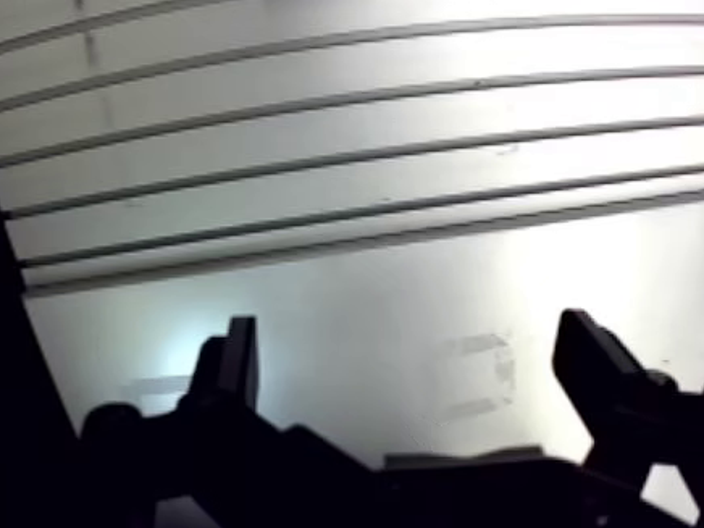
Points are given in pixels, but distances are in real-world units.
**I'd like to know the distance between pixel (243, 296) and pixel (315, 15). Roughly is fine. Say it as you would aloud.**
twenty-five centimetres

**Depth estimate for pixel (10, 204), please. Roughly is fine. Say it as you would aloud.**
fifty centimetres

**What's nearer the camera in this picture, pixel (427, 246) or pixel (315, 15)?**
pixel (315, 15)

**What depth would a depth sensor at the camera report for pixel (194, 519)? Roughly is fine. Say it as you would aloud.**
sixty-seven centimetres

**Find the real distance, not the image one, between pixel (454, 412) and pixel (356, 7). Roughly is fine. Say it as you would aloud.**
forty-one centimetres

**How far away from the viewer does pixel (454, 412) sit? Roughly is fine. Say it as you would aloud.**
sixty-three centimetres

